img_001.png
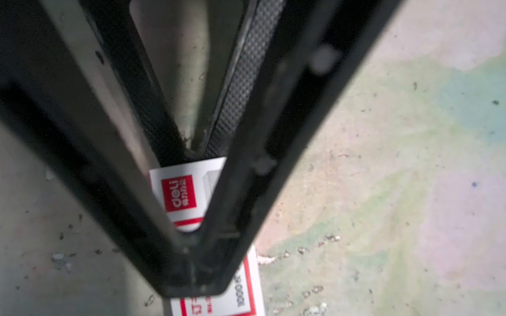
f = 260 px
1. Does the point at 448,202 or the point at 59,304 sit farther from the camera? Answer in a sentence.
Of the point at 448,202 and the point at 59,304, the more remote from the camera is the point at 448,202.
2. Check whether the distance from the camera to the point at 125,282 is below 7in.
yes
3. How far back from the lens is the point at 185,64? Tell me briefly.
The point at 185,64 lies at roughly 3.9in from the camera.
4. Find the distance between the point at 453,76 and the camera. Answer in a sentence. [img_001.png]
The distance from the camera to the point at 453,76 is 4.5in.
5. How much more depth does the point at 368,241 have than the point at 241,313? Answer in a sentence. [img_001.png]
Relative to the point at 241,313, the point at 368,241 is further back by 0.9in.
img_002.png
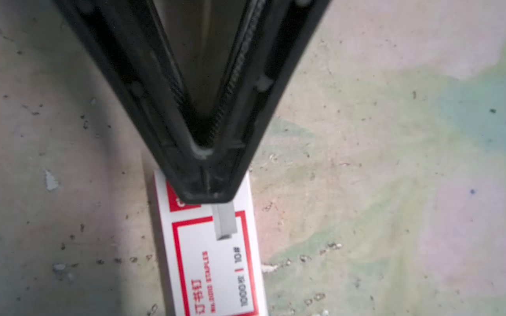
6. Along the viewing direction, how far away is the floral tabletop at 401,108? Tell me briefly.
The floral tabletop at 401,108 sits 4.4in from the camera.
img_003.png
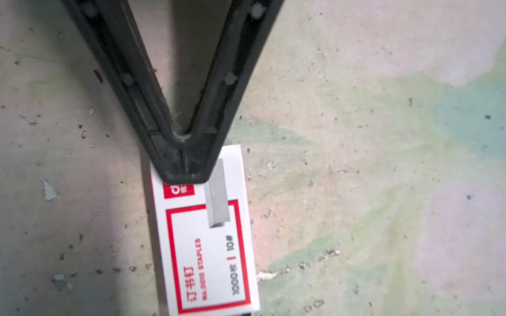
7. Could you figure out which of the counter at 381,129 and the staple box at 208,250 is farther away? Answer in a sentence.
Of the counter at 381,129 and the staple box at 208,250, the camera is farther from the counter.
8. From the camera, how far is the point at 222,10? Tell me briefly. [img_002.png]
The depth of the point at 222,10 is 4.0in.
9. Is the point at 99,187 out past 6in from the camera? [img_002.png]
no
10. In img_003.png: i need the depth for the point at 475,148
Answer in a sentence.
From the look of it, the point at 475,148 is 4.6in from the camera.
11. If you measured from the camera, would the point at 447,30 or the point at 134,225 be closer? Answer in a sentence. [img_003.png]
Between the point at 134,225 and the point at 447,30, the nearer to the camera turns out to be the point at 134,225.
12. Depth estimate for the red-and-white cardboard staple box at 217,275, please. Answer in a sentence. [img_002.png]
The depth of the red-and-white cardboard staple box at 217,275 is 3.2in.
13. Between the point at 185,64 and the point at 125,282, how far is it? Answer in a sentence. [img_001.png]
The direct distance between the point at 125,282 and the point at 185,64 works out to 3.1in.
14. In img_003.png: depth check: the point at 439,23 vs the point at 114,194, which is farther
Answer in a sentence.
When the point at 439,23 and the point at 114,194 are compared by camera distance, the farther is the point at 439,23.
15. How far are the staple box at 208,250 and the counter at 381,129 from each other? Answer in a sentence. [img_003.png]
The counter at 381,129 lies at a distance from the staple box at 208,250 of about 3.1in.
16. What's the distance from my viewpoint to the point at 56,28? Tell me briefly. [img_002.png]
The camera is separated from the point at 56,28 by 3.6in.
